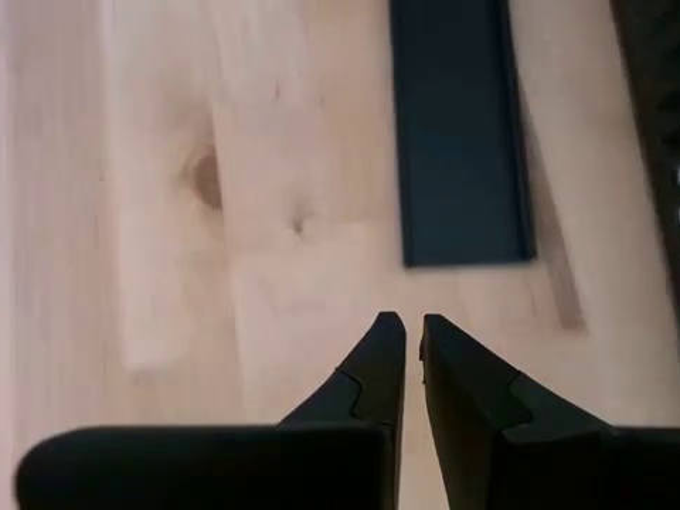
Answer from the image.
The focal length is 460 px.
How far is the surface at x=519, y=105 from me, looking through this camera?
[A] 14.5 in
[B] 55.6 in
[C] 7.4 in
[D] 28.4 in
[C]
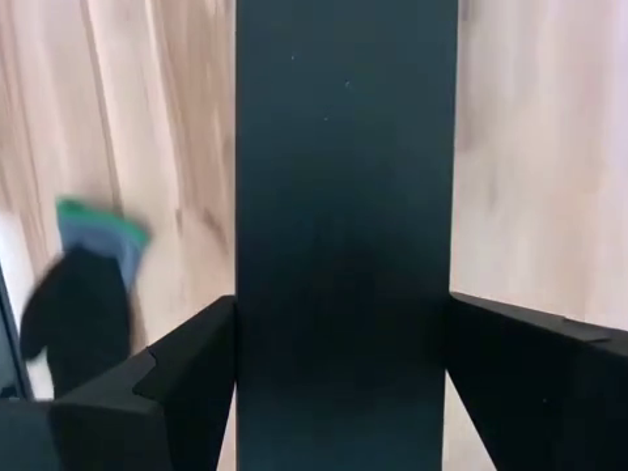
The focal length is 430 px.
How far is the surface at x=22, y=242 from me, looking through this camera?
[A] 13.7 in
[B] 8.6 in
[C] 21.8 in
[A]
